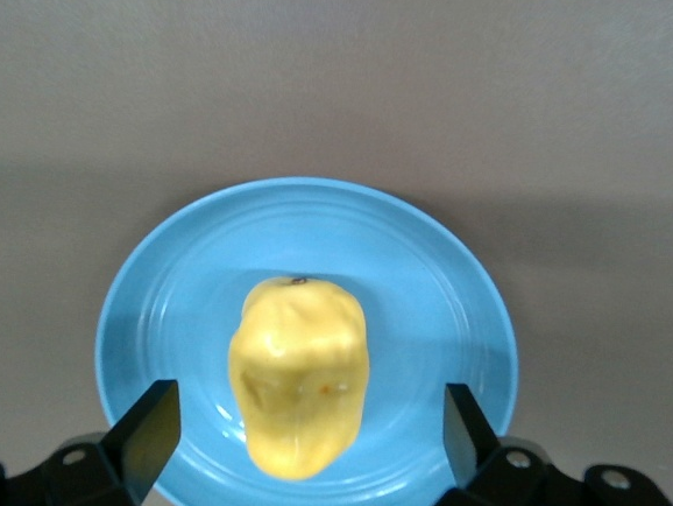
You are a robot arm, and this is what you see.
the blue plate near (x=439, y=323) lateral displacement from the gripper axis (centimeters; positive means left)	-5.6
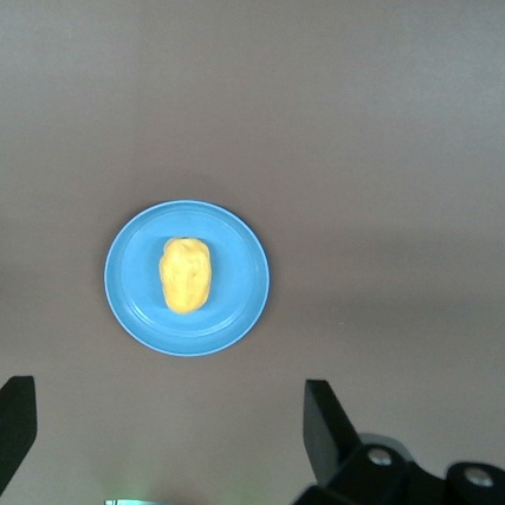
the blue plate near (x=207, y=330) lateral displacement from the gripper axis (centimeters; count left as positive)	-1.9
